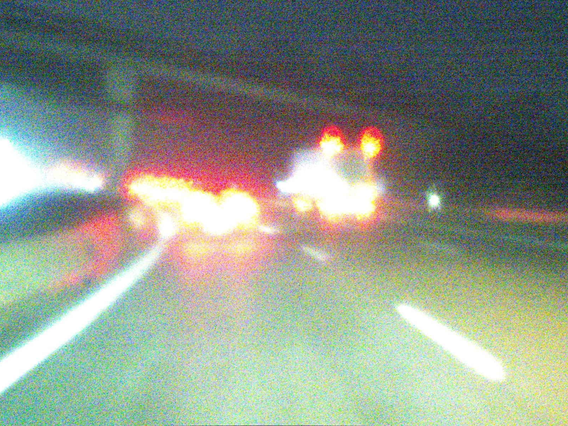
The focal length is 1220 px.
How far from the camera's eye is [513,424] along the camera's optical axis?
8.18 m

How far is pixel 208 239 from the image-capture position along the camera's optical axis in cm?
3546

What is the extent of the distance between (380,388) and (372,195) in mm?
57691

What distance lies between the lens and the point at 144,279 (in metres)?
22.2

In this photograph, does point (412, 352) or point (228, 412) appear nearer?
point (228, 412)

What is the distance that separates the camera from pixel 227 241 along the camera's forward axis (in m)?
35.4

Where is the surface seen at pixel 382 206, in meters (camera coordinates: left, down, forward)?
(-5.43, -0.34, 67.25)

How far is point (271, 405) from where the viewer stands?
8.89 metres

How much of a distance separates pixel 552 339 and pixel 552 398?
161 inches

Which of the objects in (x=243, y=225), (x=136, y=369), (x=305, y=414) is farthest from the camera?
(x=243, y=225)

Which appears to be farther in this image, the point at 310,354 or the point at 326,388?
the point at 310,354

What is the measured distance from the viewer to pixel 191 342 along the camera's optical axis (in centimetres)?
1246

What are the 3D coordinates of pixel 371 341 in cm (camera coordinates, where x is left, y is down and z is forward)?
(-92, 135, 1288)

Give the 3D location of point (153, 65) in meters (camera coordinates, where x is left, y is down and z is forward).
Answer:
(6.02, -6.79, 56.13)

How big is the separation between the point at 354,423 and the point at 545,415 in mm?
1388

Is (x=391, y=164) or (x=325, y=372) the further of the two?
(x=391, y=164)

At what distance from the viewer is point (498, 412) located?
8.60 meters

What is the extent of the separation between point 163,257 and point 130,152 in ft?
93.1

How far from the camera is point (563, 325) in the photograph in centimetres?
1459

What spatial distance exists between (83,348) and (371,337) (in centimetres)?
306

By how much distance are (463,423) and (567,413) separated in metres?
0.93

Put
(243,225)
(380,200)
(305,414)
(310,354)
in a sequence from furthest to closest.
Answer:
(380,200) > (243,225) > (310,354) > (305,414)

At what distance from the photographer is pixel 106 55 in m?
52.8
